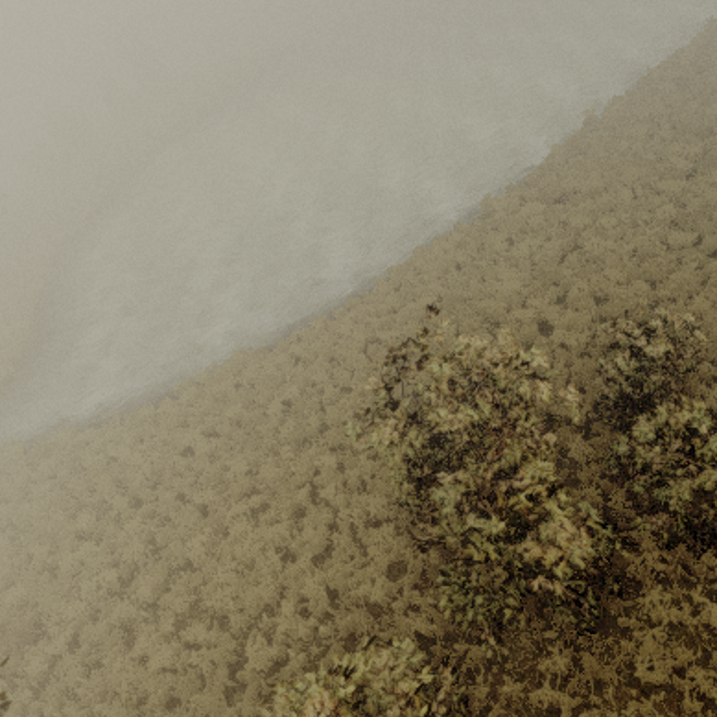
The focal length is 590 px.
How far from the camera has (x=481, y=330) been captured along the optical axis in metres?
16.8

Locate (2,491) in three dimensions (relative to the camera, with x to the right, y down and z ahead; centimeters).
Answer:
(-1079, 386, 1976)

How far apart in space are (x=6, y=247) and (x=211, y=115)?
2046 centimetres

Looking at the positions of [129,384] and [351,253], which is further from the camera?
[351,253]

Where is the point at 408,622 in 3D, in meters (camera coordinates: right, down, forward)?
(0.97, 4.72, 11.54)

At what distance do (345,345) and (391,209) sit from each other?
9.80 m

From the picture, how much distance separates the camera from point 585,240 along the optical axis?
17632 mm

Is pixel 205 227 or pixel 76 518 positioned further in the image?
pixel 205 227

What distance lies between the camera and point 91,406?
876 inches

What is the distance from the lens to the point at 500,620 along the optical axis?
10.5m

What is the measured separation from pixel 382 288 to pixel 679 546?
12.3 meters

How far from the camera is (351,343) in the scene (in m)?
18.6

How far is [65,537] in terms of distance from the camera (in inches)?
672

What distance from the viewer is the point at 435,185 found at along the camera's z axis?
25.9 meters

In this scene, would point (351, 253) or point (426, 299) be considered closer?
point (426, 299)

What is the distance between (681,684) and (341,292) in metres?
15.4

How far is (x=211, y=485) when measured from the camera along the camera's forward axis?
16.1 m

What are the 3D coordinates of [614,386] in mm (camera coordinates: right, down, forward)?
(5064, 502, 11426)

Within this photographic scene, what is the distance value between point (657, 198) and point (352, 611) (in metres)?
14.6

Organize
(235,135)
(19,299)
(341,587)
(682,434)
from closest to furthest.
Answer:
(682,434) < (341,587) < (19,299) < (235,135)

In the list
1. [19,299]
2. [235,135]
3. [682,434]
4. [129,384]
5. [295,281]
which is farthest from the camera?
[235,135]

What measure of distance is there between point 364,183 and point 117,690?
22740 millimetres
